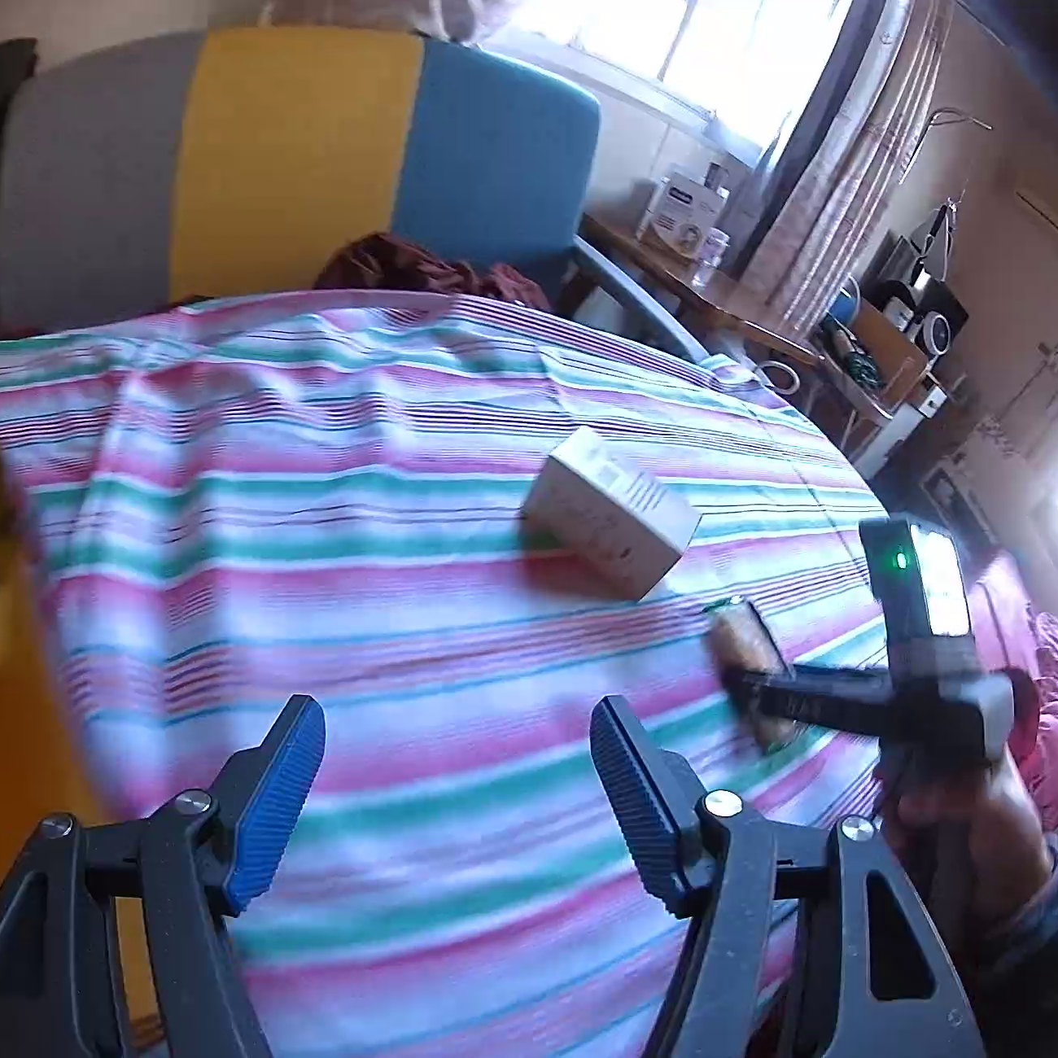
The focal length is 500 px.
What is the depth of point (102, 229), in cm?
52.9
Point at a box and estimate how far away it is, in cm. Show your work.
Pixel: (610, 512)
Opposite edges: (546, 461), (675, 562)
Size in the image = sqrt((675 - 546)**2 + (562 - 461)**2) = 164 px
Real size ~ 9.4 cm
Distance from the camera = focal length * real size / size in the image = 500 * 9.4 / 164 = 28.7 cm
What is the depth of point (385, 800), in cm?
18.7
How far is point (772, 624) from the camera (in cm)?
32.5
